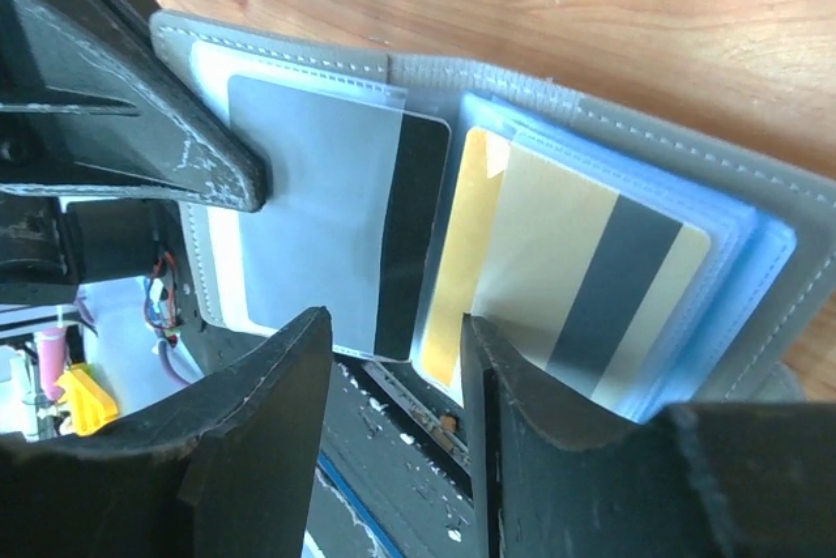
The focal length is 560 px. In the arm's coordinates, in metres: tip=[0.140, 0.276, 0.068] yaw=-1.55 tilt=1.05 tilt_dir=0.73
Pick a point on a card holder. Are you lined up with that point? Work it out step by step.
Card holder: pixel (831, 214)
Going straight down, the gripper lands at: (409, 318)
Offset right in the image ≈ 0.087 m
Offset up in the image ≈ 0.032 m
Image right, in the arm's axes = (cos(yaw), sin(yaw)) = (cos(-1.55), sin(-1.55)) = (0.021, -1.000)
Image up, in the arm's axes = (-sin(yaw), cos(yaw)) = (1.000, 0.021)
Move = offset right × image right + offset up × image up = 0.087 × (0.021, -1.000) + 0.032 × (1.000, 0.021) = (0.034, -0.086) m
Target = tip + move = (0.140, 0.276) + (0.034, -0.086) = (0.174, 0.190) m
Distance to move = √(0.034² + (-0.086)²) = 0.092 m
Lined up (within 0.02 m)? 0.092 ≥ 0.02, so no
